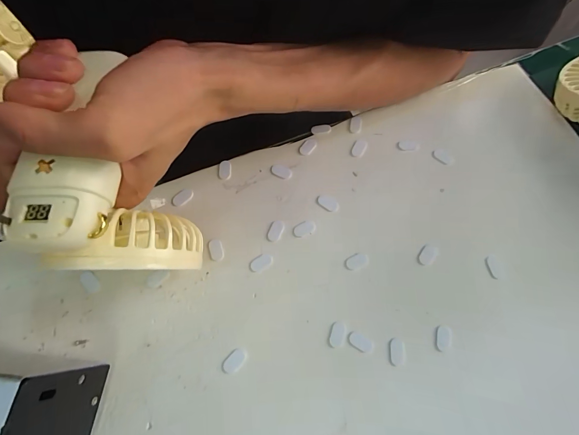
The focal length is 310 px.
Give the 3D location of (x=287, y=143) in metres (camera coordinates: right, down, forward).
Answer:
(-0.002, -0.067, 0.280)

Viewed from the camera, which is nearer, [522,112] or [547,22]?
[547,22]

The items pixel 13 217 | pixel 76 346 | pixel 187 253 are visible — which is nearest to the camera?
pixel 13 217

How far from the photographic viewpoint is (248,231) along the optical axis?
252mm

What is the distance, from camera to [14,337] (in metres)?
0.223

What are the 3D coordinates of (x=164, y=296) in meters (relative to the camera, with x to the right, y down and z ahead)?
(-0.096, 0.060, 0.236)

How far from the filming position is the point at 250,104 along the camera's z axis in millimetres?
182

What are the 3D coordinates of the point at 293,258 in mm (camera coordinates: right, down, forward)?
(3, 32, 246)

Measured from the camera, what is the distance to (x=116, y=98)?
130mm

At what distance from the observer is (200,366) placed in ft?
0.722

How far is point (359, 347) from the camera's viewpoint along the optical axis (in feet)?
0.732

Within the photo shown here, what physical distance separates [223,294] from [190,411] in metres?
0.081

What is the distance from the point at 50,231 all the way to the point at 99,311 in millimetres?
125

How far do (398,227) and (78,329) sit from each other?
0.260 metres

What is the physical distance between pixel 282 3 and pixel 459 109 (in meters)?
0.254

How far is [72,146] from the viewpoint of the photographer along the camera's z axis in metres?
0.128

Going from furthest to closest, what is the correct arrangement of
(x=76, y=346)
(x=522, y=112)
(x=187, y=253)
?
(x=522, y=112) > (x=76, y=346) > (x=187, y=253)

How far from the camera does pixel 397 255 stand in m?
0.248

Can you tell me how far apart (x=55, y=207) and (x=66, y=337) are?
143 millimetres

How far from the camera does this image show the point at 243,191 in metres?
0.263

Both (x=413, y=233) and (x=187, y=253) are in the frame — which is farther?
(x=413, y=233)

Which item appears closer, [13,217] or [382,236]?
[13,217]

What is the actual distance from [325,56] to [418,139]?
0.124 meters
